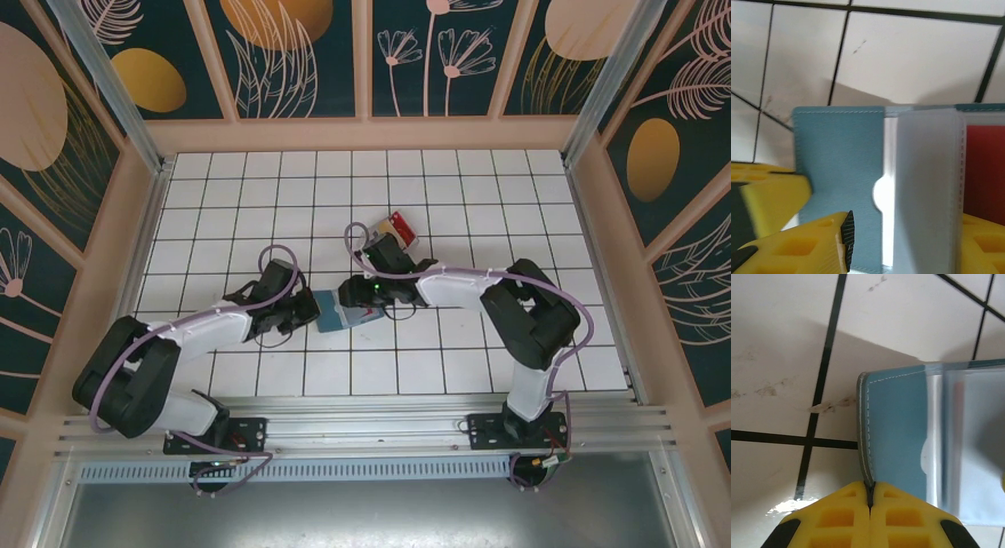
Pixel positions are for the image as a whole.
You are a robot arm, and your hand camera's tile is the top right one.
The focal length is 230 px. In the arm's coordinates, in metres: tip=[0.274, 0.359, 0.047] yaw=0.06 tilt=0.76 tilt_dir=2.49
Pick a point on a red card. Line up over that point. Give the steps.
Red card: at (993, 171)
Going straight down, the gripper lands at: (931, 202)
Offset right in the picture ≈ 0.033 m
Offset up in the picture ≈ 0.020 m
Picture right, in the arm's axes = (cos(yaw), sin(yaw)) = (cos(0.06), sin(0.06)) = (0.998, 0.060)
Picture up, in the arm's axes = (-sin(yaw), cos(yaw)) = (-0.060, 0.998)
Move = offset right × picture right + offset up × picture up = 0.033 × (0.998, 0.060) + 0.020 × (-0.060, 0.998) = (0.032, 0.022) m
Target = tip + move = (0.274, 0.359) + (0.032, 0.022) = (0.306, 0.381) m
Distance to move = √(0.032² + 0.022²) = 0.039 m
Lined up before the move (within 0.02 m)? 0.039 ≥ 0.02, so no
